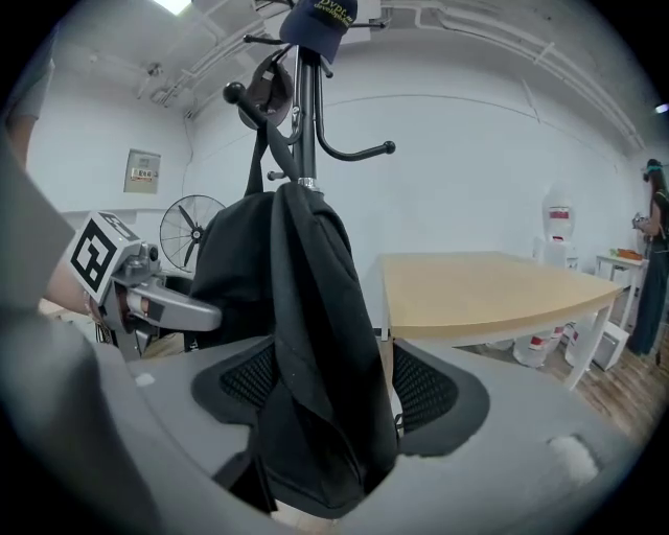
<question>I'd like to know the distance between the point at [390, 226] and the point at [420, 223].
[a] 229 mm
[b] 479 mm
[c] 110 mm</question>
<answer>[a] 229 mm</answer>
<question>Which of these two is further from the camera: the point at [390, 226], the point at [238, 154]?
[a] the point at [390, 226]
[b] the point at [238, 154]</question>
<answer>[b] the point at [238, 154]</answer>
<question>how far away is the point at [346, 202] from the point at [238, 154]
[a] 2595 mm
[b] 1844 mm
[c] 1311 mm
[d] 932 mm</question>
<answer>[c] 1311 mm</answer>
